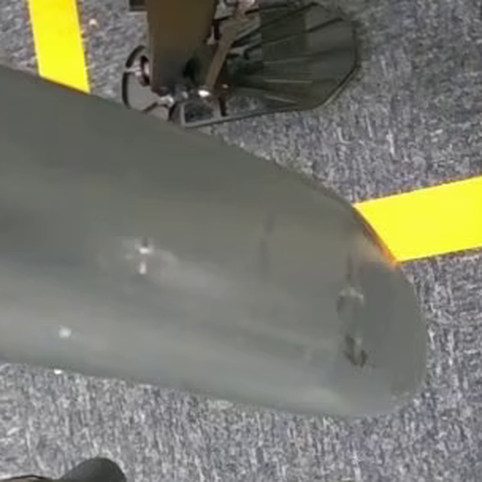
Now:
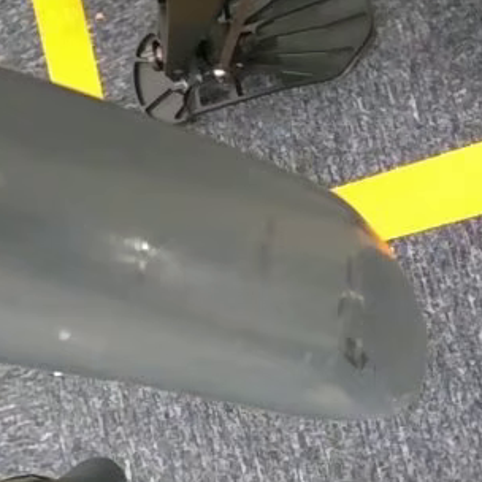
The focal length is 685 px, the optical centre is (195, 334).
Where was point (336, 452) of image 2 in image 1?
[292, 470]
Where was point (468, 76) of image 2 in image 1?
[445, 118]
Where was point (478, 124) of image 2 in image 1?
[450, 165]
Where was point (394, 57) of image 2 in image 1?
[375, 92]
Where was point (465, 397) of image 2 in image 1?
[418, 427]
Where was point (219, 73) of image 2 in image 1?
[203, 94]
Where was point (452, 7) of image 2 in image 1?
[435, 48]
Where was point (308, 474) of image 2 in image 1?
out of view
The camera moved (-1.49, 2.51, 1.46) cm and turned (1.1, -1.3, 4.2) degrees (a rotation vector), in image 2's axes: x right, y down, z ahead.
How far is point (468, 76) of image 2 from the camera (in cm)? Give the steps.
Same point in image 1: (445, 118)
Lens distortion: small
Without the rotation = (445, 118) rotated by (-1.1, 1.3, -4.2) degrees = (445, 112)
Shift in y = 112 - 76 = 36 px
Pixels from centre = 112 - 334 = -222 px
Depth = (focal length · move down - pixels from centre · move ahead) / shift = (685 · 2.51 - (-222) · 1.46) / 36 = (1719.35 - (-324.12)) / 36 = 2043.47 / 36 = 56.8 cm
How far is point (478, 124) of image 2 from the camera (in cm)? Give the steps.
Same point in image 1: (450, 165)
Lens distortion: small
Without the rotation = (450, 165) rotated by (-1.1, 1.3, -4.2) degrees = (454, 159)
Shift in y = 159 - 124 = 35 px
Pixels from centre = 159 - 334 = -175 px
Depth = (focal length · move down - pixels from centre · move ahead) / shift = (685 · 2.51 - (-175) · 1.46) / 35 = (1719.35 - (-255.5)) / 35 = 1974.85 / 35 = 56.4 cm
